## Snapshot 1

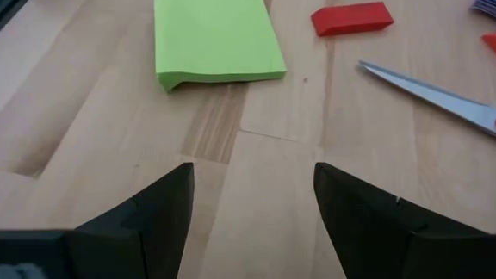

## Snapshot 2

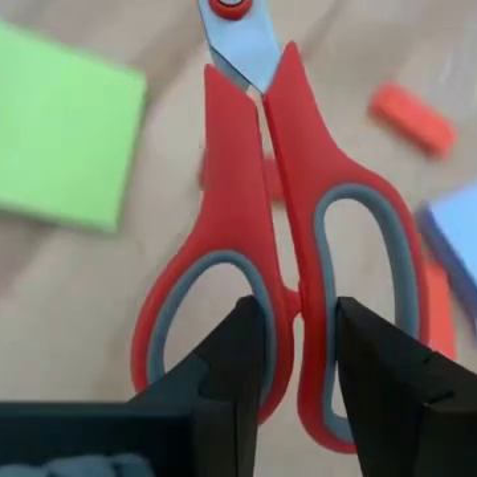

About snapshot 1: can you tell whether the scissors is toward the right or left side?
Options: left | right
right
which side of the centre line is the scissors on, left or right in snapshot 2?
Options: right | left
right
